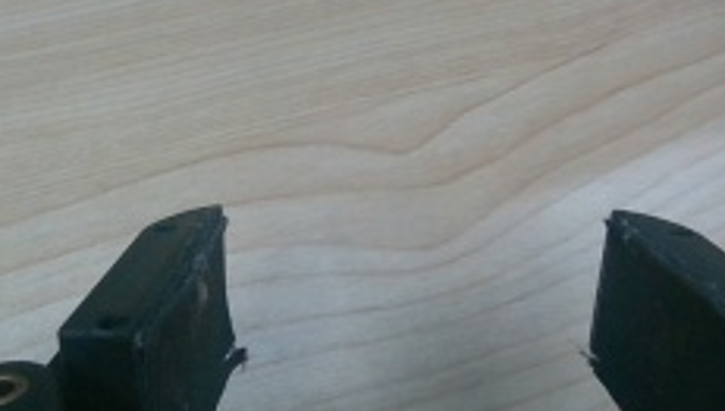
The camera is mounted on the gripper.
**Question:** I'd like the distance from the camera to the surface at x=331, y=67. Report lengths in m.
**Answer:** The surface at x=331, y=67 appears at a camera distance of 0.165 m.

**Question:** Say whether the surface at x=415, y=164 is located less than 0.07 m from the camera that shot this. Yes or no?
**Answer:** No

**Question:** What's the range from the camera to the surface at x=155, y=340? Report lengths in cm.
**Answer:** Seen from the camera, the surface at x=155, y=340 lies at a depth of 7.1 cm.

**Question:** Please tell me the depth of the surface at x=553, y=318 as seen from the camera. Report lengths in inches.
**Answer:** Looking through the camera, the surface at x=553, y=318 is about 5.0 in away.

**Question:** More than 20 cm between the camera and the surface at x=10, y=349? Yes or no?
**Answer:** No

